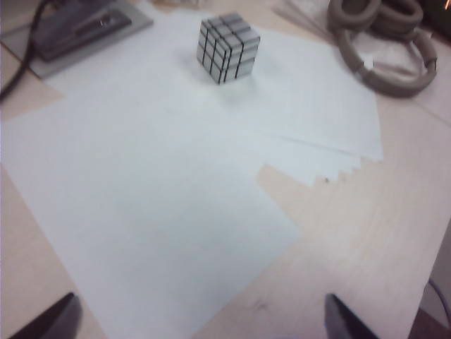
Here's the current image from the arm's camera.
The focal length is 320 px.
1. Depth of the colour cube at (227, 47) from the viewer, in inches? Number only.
15.7
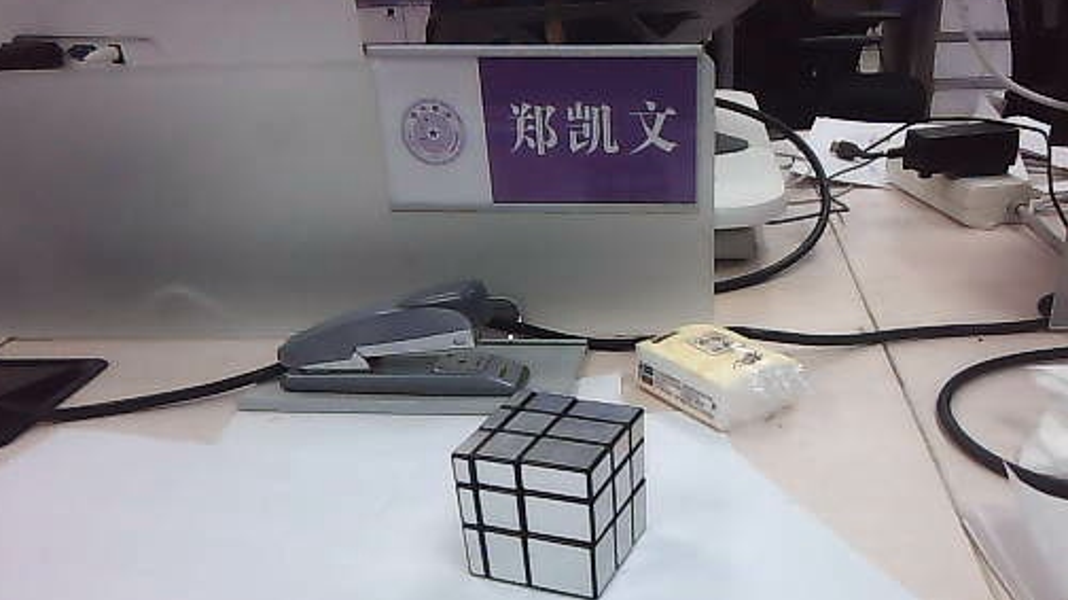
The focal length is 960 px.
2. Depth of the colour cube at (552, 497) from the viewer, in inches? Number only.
14.0
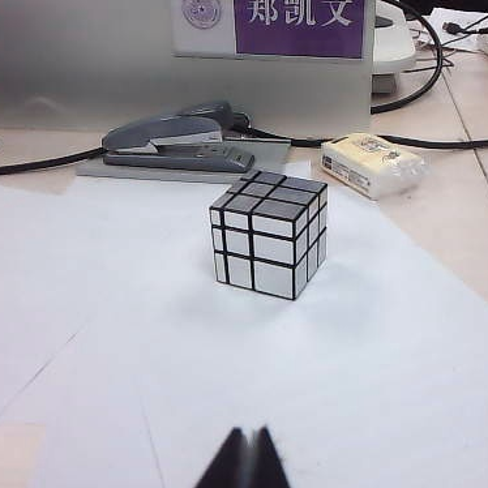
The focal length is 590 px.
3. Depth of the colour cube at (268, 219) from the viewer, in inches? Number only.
13.9
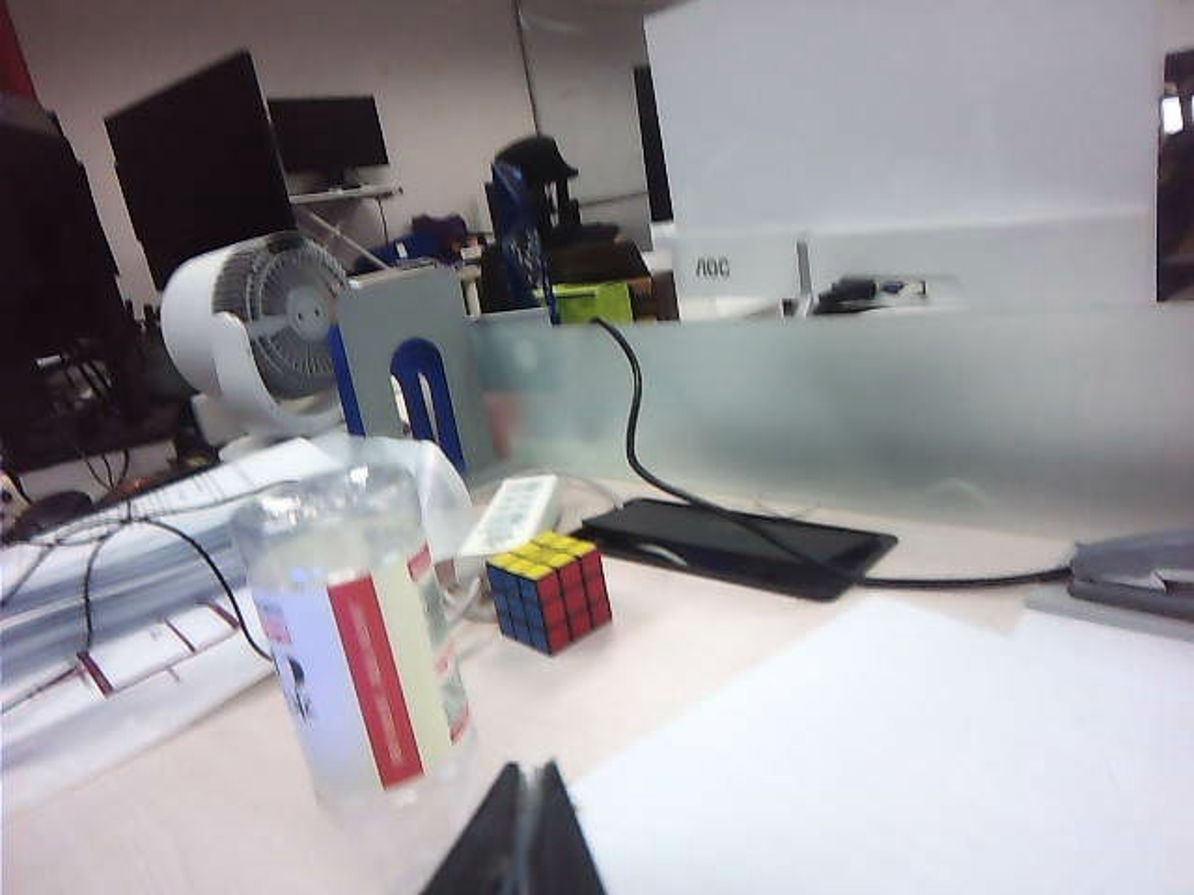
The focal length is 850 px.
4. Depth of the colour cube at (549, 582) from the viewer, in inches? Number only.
21.8
